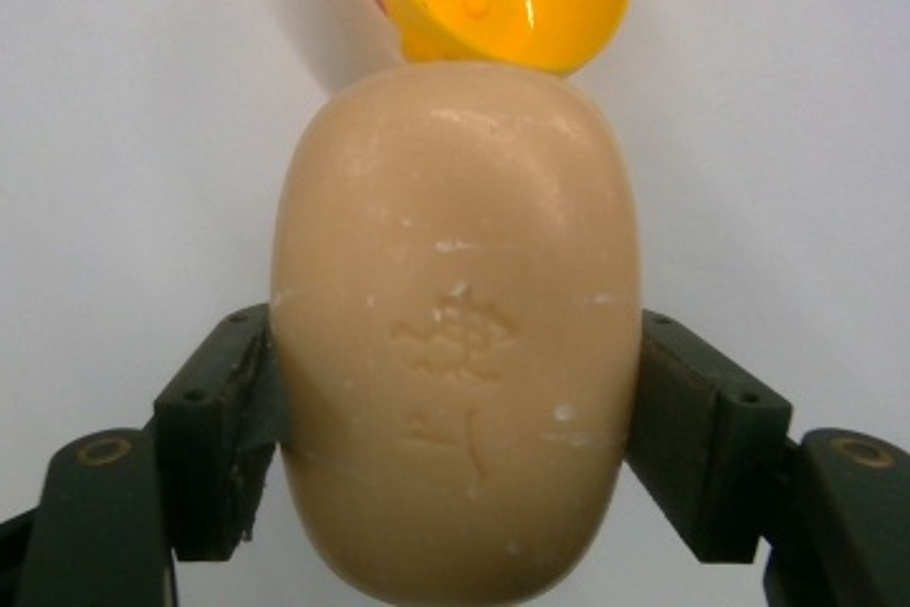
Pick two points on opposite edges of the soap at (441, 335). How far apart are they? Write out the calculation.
Actual size ≈ 5.7 cm
Edge pixels: (271, 335), (640, 335)
Size in the image = 640 − 271 = 369 px
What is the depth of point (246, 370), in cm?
7.9
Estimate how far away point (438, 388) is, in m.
0.077
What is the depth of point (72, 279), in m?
0.173
